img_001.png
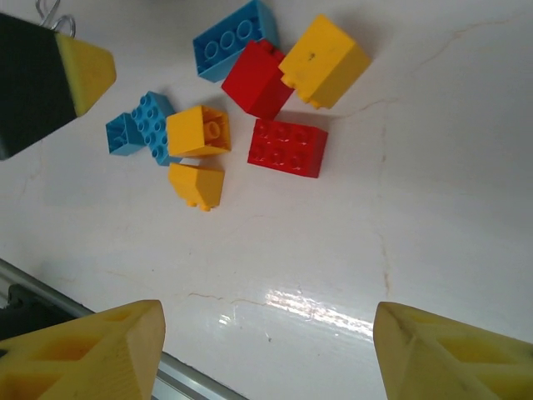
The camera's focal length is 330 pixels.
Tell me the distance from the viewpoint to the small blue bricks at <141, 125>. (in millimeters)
Around 295 millimeters.

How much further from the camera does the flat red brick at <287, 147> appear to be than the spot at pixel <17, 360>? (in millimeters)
153 millimeters, approximately.

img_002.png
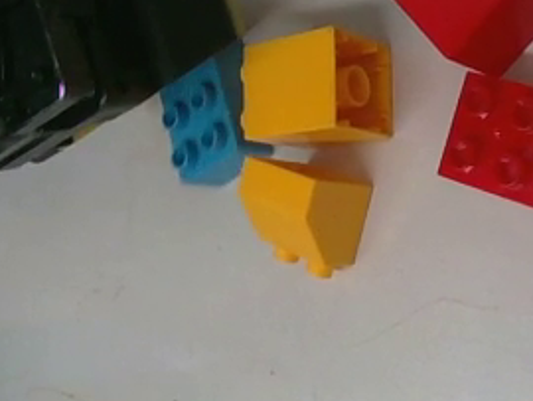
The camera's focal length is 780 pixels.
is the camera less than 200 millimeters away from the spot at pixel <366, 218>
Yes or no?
No.

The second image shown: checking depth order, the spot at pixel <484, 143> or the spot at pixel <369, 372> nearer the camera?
The spot at pixel <484, 143> is closer.

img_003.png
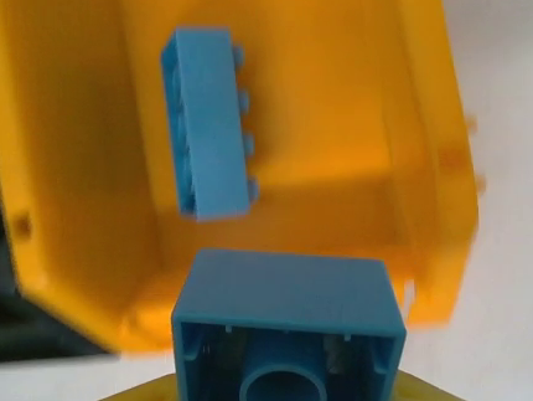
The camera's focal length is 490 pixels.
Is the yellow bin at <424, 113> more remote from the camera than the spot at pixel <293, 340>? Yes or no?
Yes.

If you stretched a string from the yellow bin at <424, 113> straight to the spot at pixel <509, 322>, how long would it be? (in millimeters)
Estimated: 116 millimeters.

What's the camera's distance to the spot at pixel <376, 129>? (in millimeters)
189 millimeters.

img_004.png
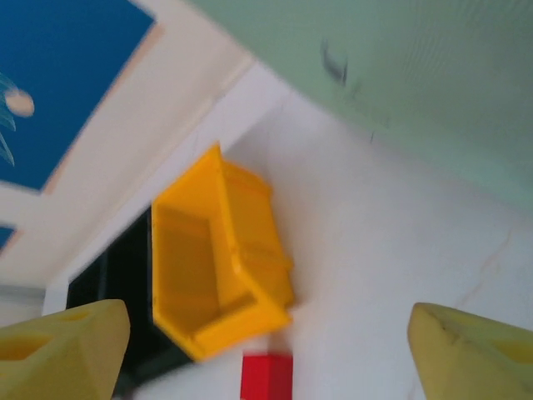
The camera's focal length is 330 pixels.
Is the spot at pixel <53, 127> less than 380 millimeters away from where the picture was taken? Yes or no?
No.

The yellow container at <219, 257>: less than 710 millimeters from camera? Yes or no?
Yes.

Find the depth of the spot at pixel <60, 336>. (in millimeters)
69 millimeters.

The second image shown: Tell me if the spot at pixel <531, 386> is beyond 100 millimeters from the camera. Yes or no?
Yes.

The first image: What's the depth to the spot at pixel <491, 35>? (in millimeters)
Its depth is about 169 millimeters.

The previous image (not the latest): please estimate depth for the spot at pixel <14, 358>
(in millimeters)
187 millimeters or so.

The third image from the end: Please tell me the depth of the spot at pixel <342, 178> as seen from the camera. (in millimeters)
About 257 millimeters.

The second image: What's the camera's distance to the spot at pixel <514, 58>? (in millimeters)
The camera is 224 millimeters from the spot at pixel <514, 58>.

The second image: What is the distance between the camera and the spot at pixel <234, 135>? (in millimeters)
I'd say 280 millimeters.

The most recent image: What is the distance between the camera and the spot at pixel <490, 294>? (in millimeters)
Somewhere near 201 millimeters.

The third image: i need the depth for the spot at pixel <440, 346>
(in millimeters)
I'd estimate 193 millimeters.

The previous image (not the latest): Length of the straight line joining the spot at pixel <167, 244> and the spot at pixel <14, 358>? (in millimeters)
It's about 73 millimeters.

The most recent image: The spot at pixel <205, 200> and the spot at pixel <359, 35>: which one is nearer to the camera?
The spot at pixel <359, 35> is closest.

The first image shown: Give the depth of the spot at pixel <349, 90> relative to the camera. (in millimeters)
It's about 210 millimeters away.

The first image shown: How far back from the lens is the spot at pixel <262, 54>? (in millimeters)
It's 210 millimeters away.

